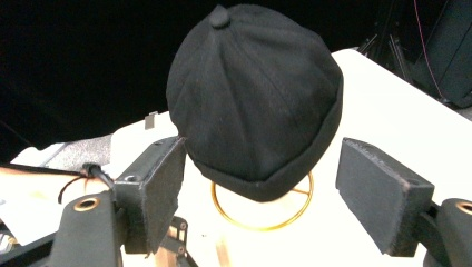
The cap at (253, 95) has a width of 158 mm.
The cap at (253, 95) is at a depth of 176 mm.
